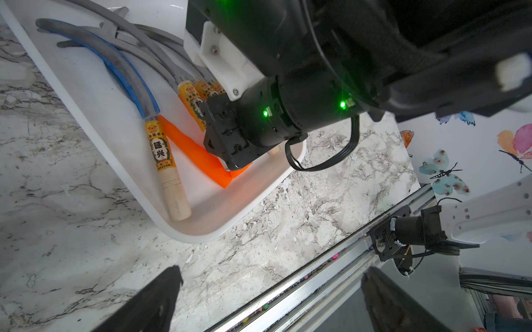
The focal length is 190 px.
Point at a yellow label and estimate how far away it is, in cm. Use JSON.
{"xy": [163, 157], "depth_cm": 24.6}
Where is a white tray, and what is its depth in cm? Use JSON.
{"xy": [106, 114], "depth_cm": 24.7}
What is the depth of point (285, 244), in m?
0.332
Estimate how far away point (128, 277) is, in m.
0.221
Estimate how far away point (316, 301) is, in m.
0.331
